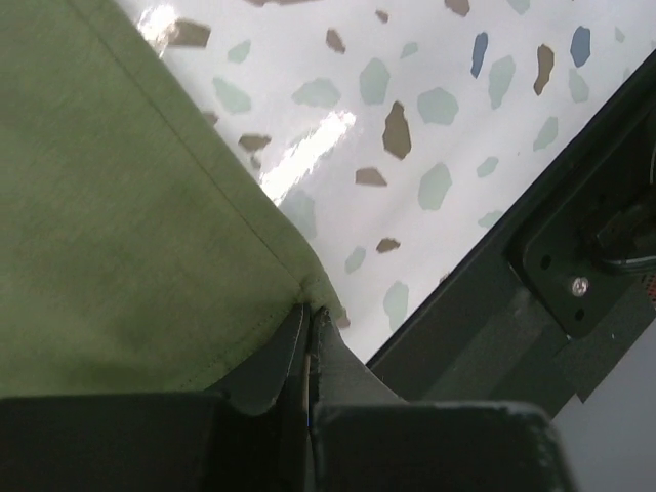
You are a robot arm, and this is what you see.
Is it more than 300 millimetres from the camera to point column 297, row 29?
No.
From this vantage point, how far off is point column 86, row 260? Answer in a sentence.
The distance from the camera to point column 86, row 260 comes out to 122 millimetres.
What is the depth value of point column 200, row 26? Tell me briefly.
The scene depth at point column 200, row 26 is 120 millimetres.
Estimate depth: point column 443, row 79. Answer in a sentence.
From the lens, point column 443, row 79 is about 152 millimetres away.
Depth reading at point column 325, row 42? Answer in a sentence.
The distance from the camera to point column 325, row 42 is 134 millimetres.
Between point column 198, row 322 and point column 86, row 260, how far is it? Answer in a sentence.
Measured point to point, point column 86, row 260 and point column 198, row 322 are 40 millimetres apart.
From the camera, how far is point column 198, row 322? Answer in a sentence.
Judging by eye, point column 198, row 322 is 138 millimetres from the camera.
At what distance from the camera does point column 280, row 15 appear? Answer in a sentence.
Point column 280, row 15 appears at a camera distance of 127 millimetres.
